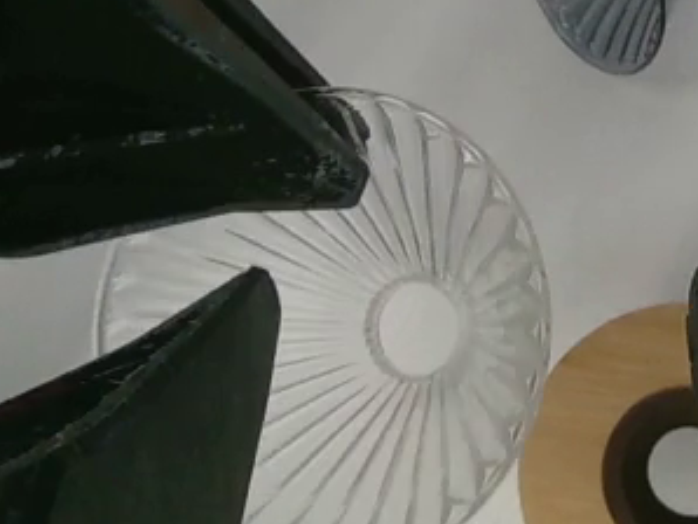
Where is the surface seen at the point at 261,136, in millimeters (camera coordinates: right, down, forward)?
(-17, -25, 186)

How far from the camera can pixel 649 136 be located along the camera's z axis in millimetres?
460

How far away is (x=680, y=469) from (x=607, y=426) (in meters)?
0.033

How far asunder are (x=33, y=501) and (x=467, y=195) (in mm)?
152

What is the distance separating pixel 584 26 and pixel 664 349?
229 millimetres

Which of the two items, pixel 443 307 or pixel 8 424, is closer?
pixel 8 424

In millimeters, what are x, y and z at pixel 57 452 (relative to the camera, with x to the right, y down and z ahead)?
(-24, 16, 84)

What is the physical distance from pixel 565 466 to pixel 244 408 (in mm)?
215

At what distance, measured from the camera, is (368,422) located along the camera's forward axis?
223 millimetres

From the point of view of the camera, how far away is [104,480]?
0.087m

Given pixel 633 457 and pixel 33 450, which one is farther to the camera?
pixel 633 457

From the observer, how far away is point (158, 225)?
7.51 inches

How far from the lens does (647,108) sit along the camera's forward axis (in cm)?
46.2

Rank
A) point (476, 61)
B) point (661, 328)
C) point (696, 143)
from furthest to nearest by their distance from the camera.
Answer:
point (476, 61)
point (696, 143)
point (661, 328)

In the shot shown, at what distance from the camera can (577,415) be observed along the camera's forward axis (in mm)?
322

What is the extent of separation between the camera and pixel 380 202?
0.712ft

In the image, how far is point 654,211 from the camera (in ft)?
1.495

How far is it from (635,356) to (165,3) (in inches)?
8.77

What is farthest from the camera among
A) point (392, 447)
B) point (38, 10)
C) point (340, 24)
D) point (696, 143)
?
point (340, 24)

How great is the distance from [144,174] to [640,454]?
213 mm

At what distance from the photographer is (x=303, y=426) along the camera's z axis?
22.4 cm

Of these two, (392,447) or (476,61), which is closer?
(392,447)

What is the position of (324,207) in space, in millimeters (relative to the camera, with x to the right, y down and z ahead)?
(-5, -12, 206)
